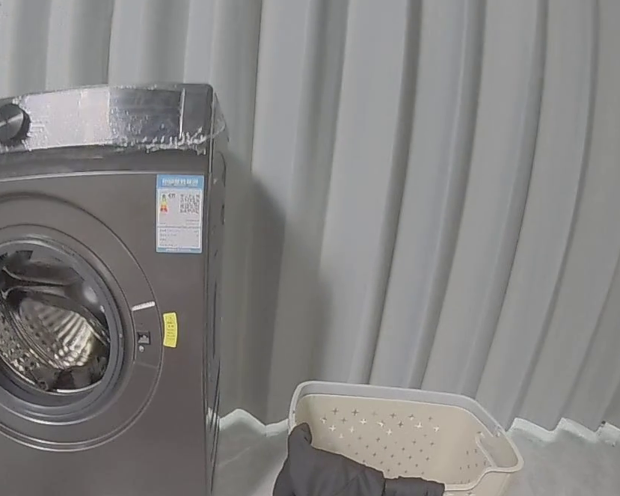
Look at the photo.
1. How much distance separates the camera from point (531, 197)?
Point (531, 197) sits about 1.159 m away.
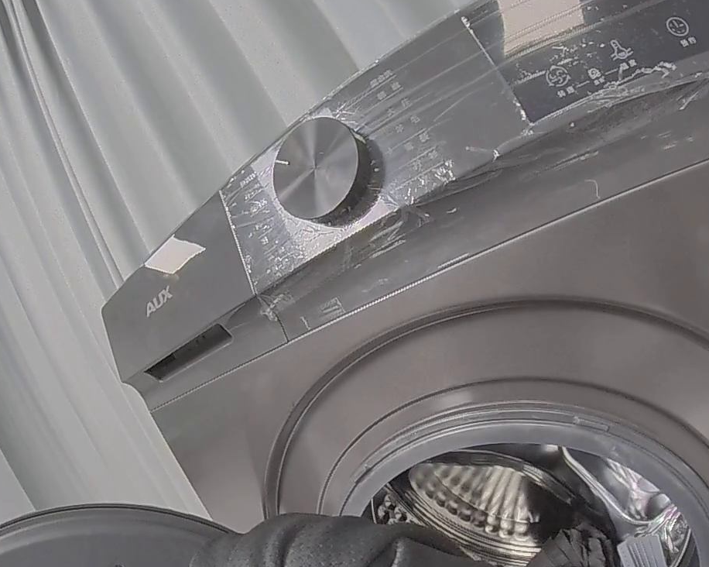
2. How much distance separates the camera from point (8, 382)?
Point (8, 382) sits about 2.022 m away.
